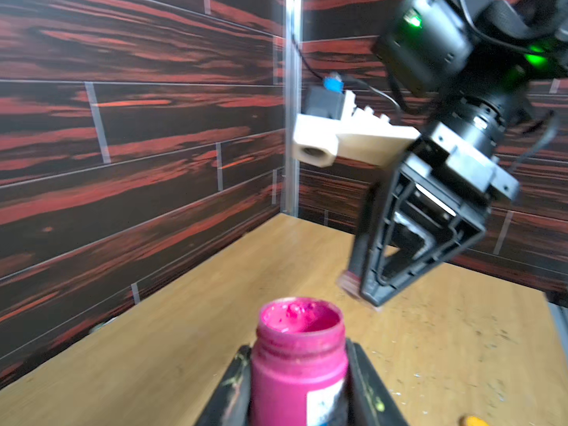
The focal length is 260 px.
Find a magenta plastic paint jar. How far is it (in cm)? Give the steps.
Pixel: (299, 357)
Endpoints: (252, 367), (347, 368)
Size in the image = √((347 - 252)² + (368 - 367)²) = 95 px
Physical size ≈ 2.8 cm
Depth = focal length · physical size / size in the image = 260 · 2.8 / 95 = 7.7 cm
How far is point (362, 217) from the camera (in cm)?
21.5
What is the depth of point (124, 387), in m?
0.364
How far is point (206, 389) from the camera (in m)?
0.364
